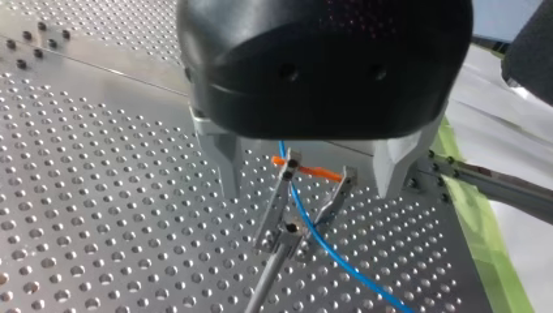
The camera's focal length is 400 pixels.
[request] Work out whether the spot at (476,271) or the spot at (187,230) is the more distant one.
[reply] the spot at (476,271)
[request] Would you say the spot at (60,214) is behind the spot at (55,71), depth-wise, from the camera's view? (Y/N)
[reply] N
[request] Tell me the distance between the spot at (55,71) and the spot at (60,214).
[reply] roughly 21.0 cm
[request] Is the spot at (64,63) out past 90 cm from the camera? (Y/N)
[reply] N
